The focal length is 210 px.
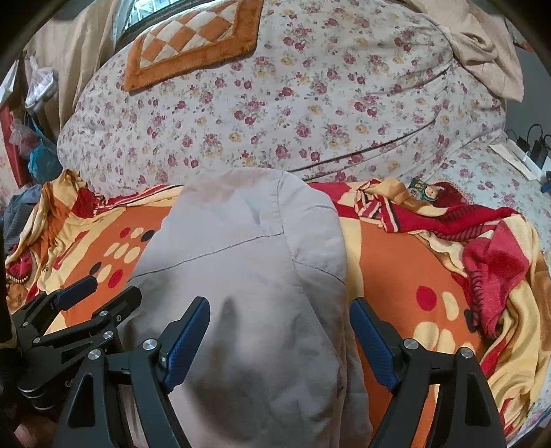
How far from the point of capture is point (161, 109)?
446 mm

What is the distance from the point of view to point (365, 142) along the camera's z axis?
38.4 cm

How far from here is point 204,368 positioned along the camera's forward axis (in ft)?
0.323

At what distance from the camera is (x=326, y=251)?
158 mm

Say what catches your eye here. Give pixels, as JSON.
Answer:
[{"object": "checkered cushion", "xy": [191, 39]}]

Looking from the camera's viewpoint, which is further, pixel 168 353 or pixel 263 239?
pixel 263 239

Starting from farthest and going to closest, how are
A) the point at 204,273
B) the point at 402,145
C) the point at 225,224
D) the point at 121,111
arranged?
the point at 121,111 → the point at 402,145 → the point at 225,224 → the point at 204,273

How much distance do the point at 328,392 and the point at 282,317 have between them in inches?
2.11

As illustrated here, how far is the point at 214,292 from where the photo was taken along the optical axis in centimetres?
14.5

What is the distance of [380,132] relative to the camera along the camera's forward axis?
1.235 feet

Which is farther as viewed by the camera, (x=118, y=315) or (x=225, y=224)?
(x=225, y=224)

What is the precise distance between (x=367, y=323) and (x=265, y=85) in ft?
1.581

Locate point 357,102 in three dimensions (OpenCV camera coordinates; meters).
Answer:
(0.175, -0.266, 0.385)

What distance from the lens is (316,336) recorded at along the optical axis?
103 mm

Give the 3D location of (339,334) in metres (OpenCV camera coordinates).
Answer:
(0.039, 0.065, 0.111)

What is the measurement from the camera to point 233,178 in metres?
0.244

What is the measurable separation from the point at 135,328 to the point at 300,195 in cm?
19.1

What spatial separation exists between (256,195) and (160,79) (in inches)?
19.60
